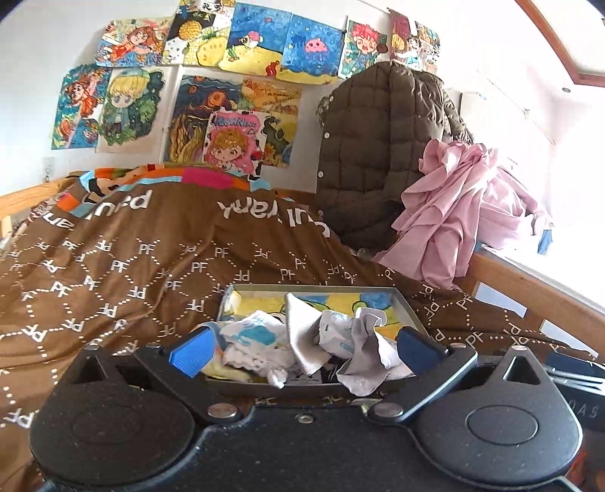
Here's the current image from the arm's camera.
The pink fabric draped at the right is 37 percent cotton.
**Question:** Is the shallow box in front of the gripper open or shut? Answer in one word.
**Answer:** Open

**Question:** Which of these is closer to the viewer: the point at (123, 151) or the point at (450, 321)? Answer in a sentence.
**Answer:** The point at (450, 321) is closer to the camera.

**Question:** What's the camera depth reading for the shallow box at (407, 309)? Tell me briefly.
**Answer:** Approximately 53.0 cm.

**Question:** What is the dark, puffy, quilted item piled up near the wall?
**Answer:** A puffer jacket

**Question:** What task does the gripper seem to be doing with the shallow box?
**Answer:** Handling crumpled items in the box

**Question:** From where this photo was taken, how far away is the point at (431, 78)? Tell me briefly.
**Answer:** Somewhere near 75.4 cm.

**Question:** What is the depth value of the brown bedspread at (114, 273)? Tell me briefly.
**Answer:** Close to 45.2 cm.

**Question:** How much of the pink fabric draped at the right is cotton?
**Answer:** 37 percent

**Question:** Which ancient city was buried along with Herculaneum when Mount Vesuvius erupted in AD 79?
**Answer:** Pompeii

